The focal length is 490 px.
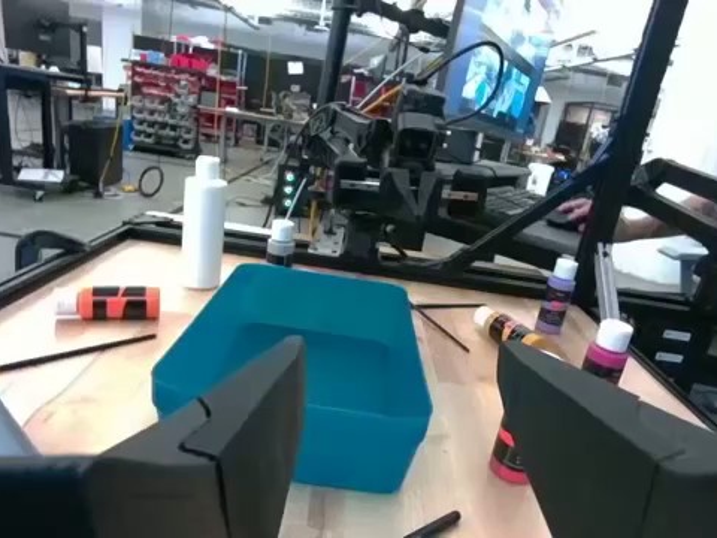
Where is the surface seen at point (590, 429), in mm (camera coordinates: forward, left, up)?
(71, -34, -24)

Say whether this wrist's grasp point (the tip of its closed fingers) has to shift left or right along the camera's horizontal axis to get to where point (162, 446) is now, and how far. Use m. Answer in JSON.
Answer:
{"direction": "left", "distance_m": 0.035}

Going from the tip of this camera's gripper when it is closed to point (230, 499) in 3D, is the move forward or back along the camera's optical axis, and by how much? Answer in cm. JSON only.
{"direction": "back", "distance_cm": 4.7}

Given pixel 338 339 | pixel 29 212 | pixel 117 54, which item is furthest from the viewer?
pixel 117 54

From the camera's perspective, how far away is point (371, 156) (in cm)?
68.2

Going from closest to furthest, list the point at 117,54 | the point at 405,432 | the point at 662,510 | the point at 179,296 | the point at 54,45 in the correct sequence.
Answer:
the point at 662,510
the point at 405,432
the point at 179,296
the point at 54,45
the point at 117,54

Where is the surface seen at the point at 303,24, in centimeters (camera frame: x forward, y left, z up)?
(434.4, 48.7, 218.8)

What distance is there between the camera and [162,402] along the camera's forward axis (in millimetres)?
309

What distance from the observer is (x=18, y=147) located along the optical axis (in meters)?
3.923

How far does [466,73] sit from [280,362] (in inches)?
41.39

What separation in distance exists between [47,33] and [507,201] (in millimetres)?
4202

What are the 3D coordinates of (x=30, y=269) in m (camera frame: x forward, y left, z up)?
(0.566, 0.386, -0.001)

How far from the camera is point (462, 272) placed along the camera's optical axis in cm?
78.1

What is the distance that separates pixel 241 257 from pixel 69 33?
4.141 m

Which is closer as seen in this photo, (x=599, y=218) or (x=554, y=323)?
(x=554, y=323)

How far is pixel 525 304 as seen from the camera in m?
0.752

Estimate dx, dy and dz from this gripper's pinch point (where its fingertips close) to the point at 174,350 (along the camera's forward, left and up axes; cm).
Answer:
(22.0, 13.6, -3.5)

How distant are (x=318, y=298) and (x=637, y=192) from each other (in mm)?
542

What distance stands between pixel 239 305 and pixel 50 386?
0.182m

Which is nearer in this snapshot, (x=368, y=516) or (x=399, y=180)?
(x=368, y=516)

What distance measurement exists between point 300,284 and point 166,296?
7.01 inches

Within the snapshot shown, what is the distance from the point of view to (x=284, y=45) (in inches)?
174.30

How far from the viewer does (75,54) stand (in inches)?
153.70

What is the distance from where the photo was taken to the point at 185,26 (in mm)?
4336

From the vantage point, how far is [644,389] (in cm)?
54.4

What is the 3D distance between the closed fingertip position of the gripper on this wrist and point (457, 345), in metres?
0.481

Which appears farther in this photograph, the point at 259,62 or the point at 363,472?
the point at 259,62
